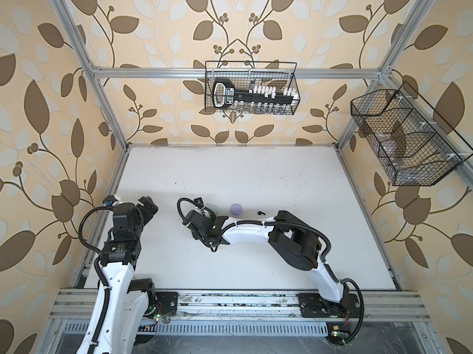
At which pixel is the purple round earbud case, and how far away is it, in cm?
(236, 209), 97.3 cm
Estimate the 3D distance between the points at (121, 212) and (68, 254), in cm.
43.1
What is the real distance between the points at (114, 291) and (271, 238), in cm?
35.9
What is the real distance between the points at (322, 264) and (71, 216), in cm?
85.7
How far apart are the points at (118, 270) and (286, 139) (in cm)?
100.9
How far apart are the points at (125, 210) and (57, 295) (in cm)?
48.8
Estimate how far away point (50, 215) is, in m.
0.742
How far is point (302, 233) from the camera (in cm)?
54.3
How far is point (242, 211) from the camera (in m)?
0.980
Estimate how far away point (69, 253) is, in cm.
82.7
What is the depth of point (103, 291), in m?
0.476
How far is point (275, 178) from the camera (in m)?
1.089
